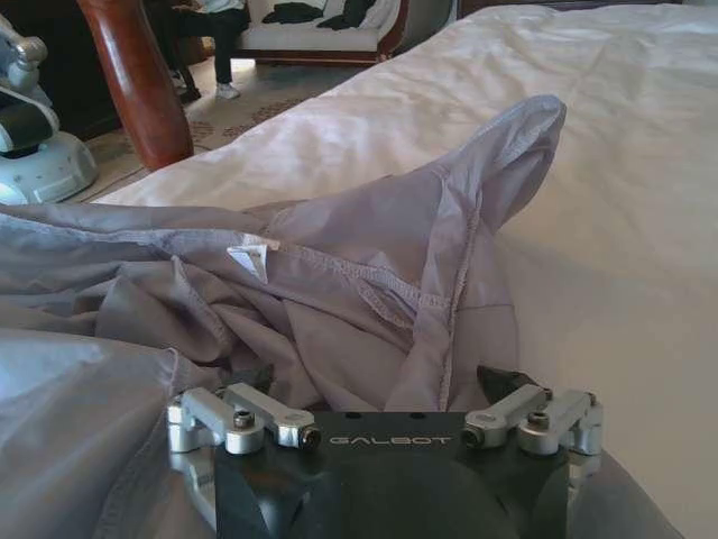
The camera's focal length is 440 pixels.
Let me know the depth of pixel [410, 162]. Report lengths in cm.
49.6 centimeters
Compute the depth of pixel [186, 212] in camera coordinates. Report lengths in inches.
12.7 inches
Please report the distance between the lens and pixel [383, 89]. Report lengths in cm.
73.8 centimeters
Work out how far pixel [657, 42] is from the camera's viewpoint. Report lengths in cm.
86.9 centimeters
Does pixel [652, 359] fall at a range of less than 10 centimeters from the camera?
no
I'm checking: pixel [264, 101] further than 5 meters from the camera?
no
